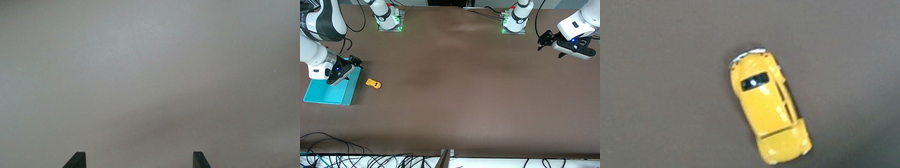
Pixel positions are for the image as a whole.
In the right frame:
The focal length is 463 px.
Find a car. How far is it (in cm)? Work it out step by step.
Location: (768, 106)
Endpoints: (745, 51), (792, 160)
Size in pixels = √((792 − 745)² + (160 − 51)²) = 119 px
True size ≈ 10.9 cm
Distance = focal length × true size / size in pixels = 463 × 10.9 / 119 = 42.4 cm
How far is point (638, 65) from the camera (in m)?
0.441
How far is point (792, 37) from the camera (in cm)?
42.7
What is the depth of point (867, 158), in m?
0.436
